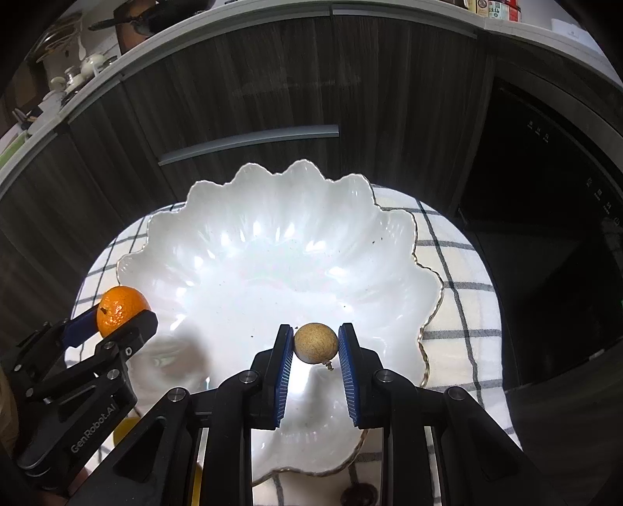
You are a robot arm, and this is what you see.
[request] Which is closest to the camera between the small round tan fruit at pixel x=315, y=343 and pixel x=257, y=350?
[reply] The small round tan fruit at pixel x=315, y=343 is the nearer one.
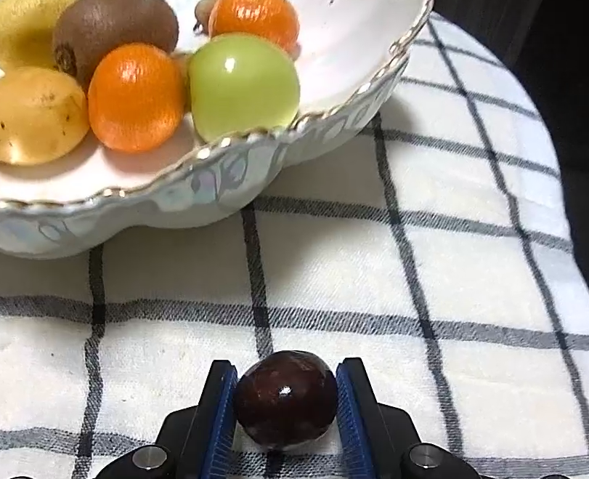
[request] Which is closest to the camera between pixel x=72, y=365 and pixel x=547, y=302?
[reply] Pixel x=72, y=365 is the nearer one.
